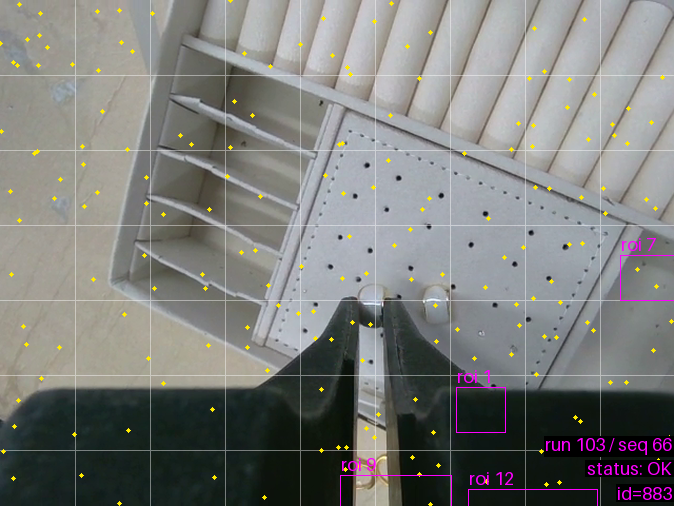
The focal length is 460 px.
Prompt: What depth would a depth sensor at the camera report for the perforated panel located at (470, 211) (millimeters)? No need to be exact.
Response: 154mm

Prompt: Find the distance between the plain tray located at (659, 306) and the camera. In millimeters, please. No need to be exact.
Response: 168mm

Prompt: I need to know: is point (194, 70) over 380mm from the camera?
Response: nope

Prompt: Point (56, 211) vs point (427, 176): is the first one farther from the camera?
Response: yep

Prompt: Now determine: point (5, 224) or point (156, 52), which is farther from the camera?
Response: point (5, 224)

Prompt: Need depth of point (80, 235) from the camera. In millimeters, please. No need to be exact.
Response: 301mm

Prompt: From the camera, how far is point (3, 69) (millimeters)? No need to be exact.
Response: 293mm

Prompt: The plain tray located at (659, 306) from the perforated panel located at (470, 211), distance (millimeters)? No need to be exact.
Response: 90mm

